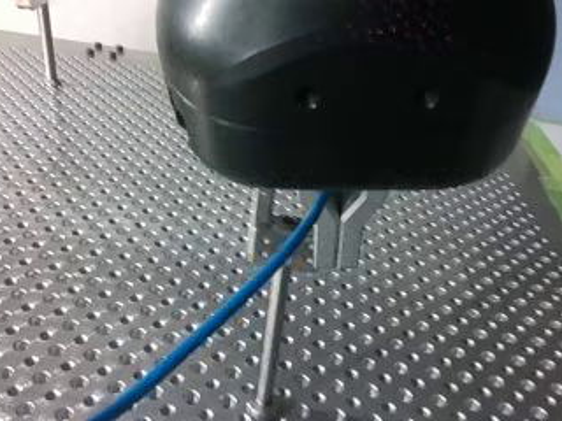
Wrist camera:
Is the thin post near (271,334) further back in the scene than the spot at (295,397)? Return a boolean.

false

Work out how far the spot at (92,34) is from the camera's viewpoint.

Somewhere near 95cm.

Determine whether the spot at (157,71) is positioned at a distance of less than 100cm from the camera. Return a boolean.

true

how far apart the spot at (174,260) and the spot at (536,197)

Roughly 37cm in a straight line.

